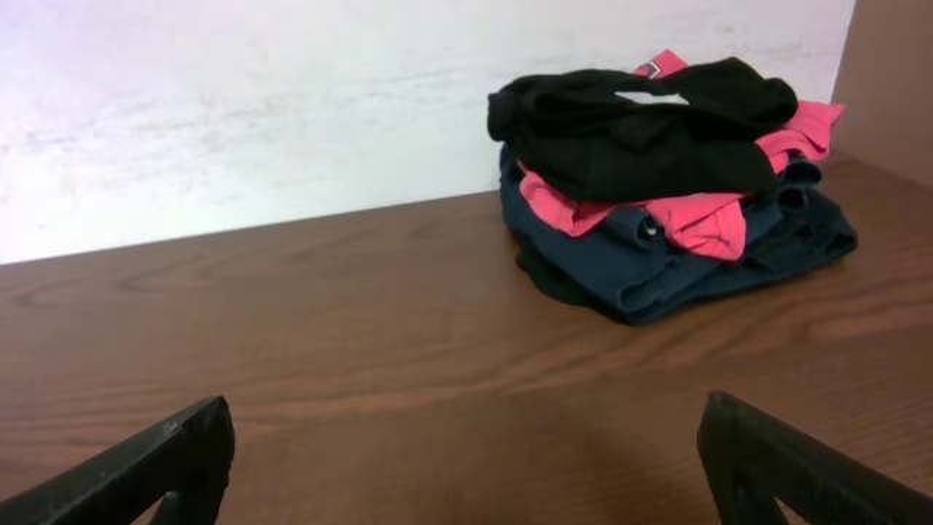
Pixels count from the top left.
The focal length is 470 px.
Input: Gripper pointing at the black garment near (617, 150) with under 5 centimetres of offset from its axis?
Output: no
Input: How far would my fingertips travel in a straight line to get to the navy garment near (614, 270)? [cm] Tell me briefly.
Output: 27.7 centimetres.
Input: Measured only along the gripper's pointing direction, how far away from the fingertips is the black garment near (617, 150)? [cm] Tell me briefly.
Output: Around 27.0 centimetres forward.
